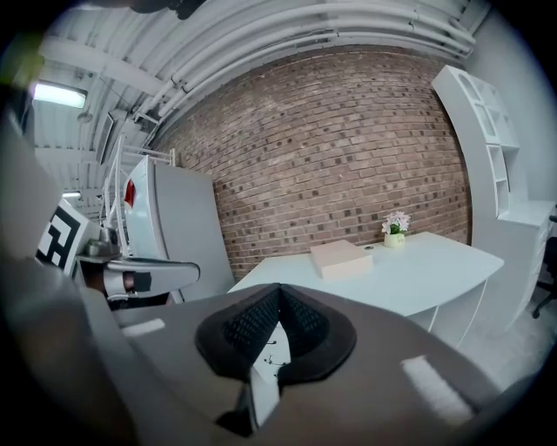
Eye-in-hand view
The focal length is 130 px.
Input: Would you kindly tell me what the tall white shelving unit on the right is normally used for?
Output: It is normally used for storing or displaying items.
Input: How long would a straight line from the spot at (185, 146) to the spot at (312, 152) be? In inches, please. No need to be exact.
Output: 53 inches
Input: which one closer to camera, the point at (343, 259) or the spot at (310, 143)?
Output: The point at (343, 259)
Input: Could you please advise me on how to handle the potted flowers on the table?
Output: Please grip the pot gently around its sides and keep it upright, taking care not to crush the blossoms.
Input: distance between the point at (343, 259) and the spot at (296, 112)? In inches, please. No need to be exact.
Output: 40 inches
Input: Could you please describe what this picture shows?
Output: It shows a wide-angle view past a dark gripper of a room with a brick wall, a white table and pale furniture under a white ceiling with exposed pipes.
